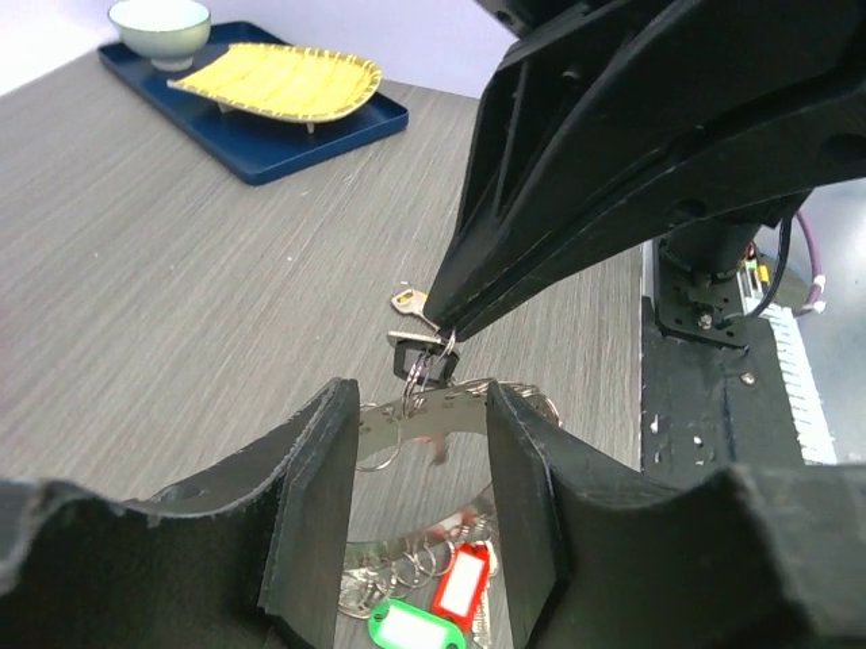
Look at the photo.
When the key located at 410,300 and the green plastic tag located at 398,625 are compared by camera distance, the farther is the key.
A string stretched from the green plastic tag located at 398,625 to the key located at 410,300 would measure nine inches.
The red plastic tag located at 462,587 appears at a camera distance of eleven inches.
